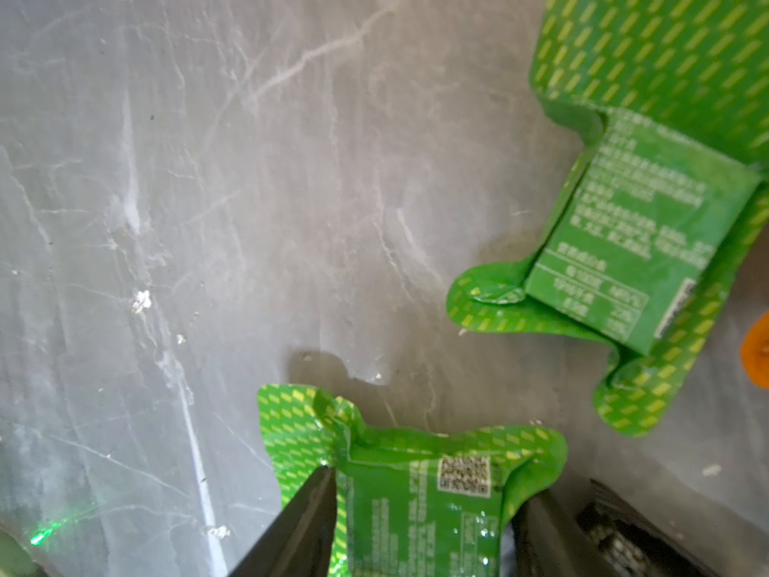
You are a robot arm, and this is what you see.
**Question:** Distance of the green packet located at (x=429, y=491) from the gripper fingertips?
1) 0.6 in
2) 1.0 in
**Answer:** 2)

